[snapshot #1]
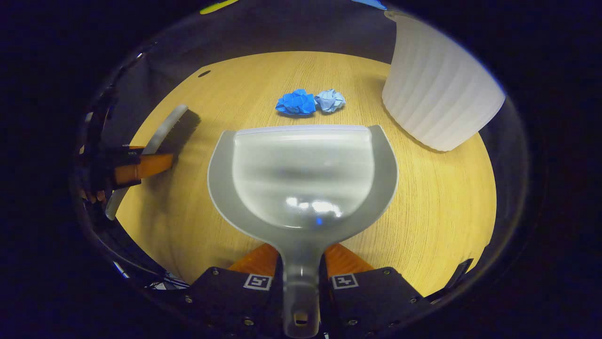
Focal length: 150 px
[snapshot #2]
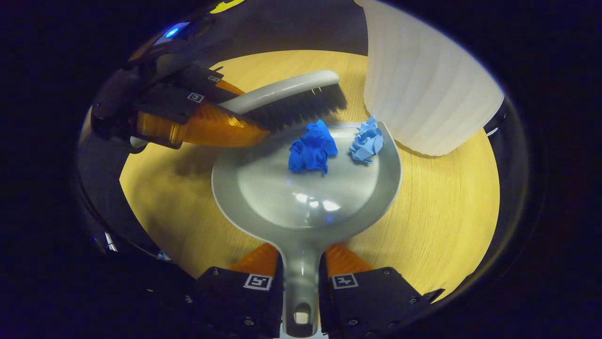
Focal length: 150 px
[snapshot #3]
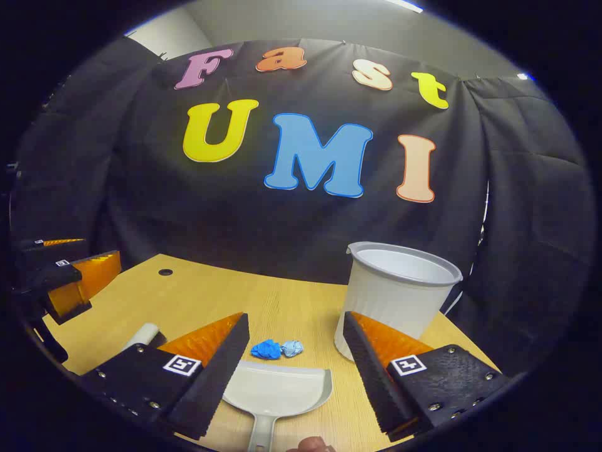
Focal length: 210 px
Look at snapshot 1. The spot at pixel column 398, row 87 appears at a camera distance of 0.15 metres.
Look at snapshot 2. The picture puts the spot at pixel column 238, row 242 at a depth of 0.17 metres.
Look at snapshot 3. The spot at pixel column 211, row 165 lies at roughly 0.63 metres from the camera.
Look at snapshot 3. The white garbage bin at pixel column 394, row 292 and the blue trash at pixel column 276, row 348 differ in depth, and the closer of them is the white garbage bin.
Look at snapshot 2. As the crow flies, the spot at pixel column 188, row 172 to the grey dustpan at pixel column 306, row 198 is 0.22 metres.
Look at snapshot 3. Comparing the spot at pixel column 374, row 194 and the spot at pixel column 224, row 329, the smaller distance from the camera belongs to the spot at pixel column 224, row 329.
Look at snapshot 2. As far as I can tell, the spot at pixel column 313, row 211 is 0.16 metres from the camera.
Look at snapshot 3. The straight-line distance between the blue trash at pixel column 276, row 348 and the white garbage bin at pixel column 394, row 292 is 0.25 metres.
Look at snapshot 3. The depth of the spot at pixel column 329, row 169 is 0.63 metres.
